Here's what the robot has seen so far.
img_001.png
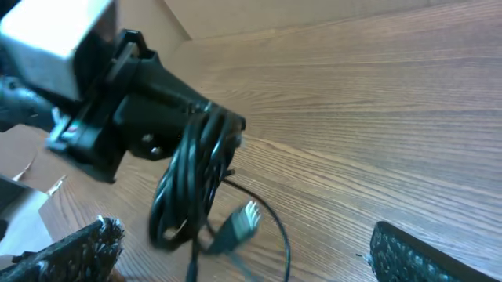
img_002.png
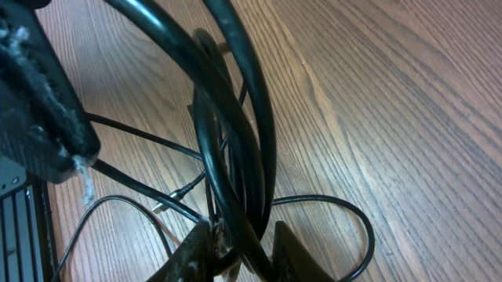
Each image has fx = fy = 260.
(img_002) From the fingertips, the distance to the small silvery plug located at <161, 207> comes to 222mm.
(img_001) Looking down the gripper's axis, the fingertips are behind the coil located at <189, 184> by 31mm.
